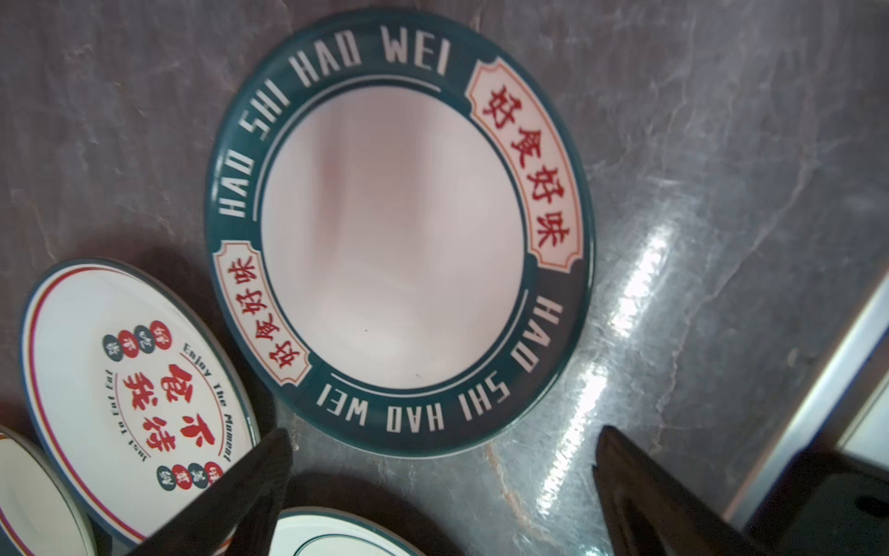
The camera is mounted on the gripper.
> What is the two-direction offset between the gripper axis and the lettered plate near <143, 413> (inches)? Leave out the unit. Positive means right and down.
[-8.2, 3.9]
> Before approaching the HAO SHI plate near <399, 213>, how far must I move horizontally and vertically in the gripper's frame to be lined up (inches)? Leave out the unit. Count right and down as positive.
[-0.7, -1.7]
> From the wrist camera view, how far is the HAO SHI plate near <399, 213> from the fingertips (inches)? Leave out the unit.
3.8
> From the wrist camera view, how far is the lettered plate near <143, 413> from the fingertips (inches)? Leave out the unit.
9.8
